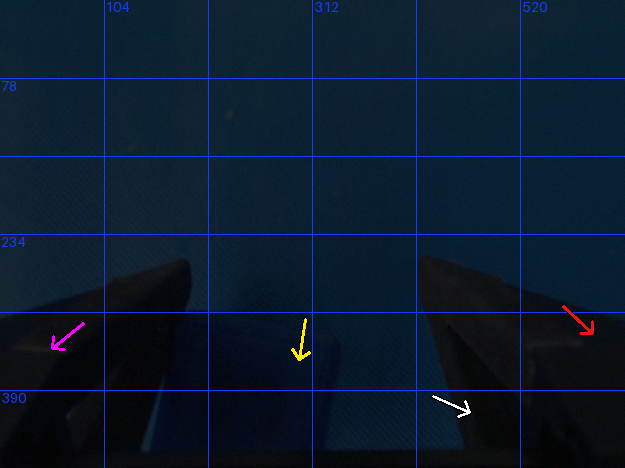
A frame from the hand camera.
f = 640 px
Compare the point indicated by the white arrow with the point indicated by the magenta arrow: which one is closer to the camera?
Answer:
The point indicated by the magenta arrow.
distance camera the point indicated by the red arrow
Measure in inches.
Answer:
3.7 inches.
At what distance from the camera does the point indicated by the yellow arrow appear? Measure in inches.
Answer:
5.6 inches.
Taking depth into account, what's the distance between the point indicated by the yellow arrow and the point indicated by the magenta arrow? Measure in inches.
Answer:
2.4 inches.
